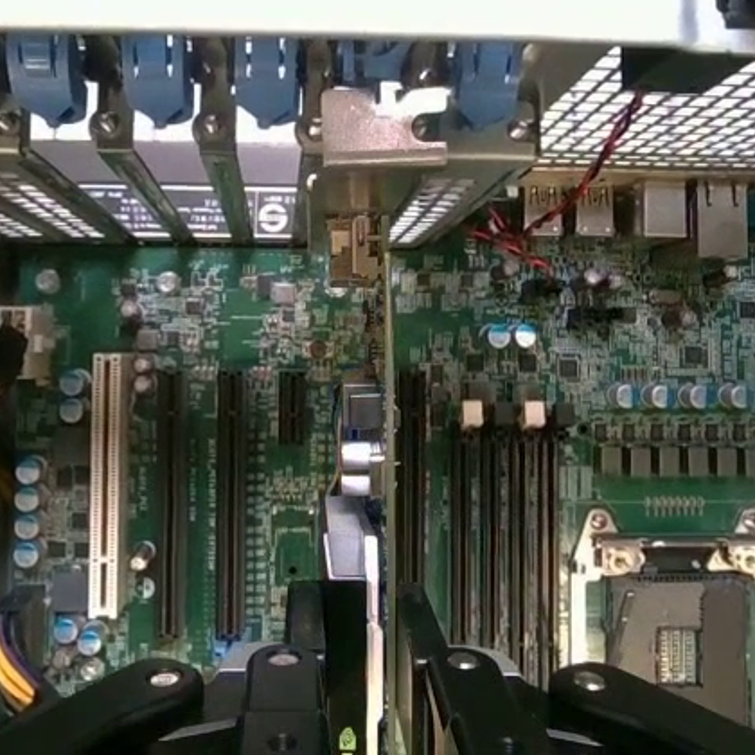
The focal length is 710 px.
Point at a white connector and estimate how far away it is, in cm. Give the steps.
Location: (106, 477)
Endpoints: (106, 619), (114, 353)
Apparent size = √((114 − 106)² + (619 − 353)²) = 266 px
Real size ≈ 8.6 cm
Distance from the camera = focal length × real size / apparent size = 710 × 8.6 / 266 = 23.0 cm
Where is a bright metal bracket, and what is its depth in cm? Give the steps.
Location: (419, 144)
Endpoints: (322, 128), (425, 128)
Apparent size = 425 − 322 = 103 px
Real size ≈ 2.0 cm
Distance from the camera = focal length × real size / apparent size = 710 × 2.0 / 103 = 13.8 cm
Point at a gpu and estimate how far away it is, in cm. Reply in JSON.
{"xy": [353, 543], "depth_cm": 12.9}
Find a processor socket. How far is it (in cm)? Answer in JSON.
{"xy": [680, 621], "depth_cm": 24.5}
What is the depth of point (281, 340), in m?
0.25
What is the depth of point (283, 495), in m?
0.24
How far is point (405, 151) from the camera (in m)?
0.14
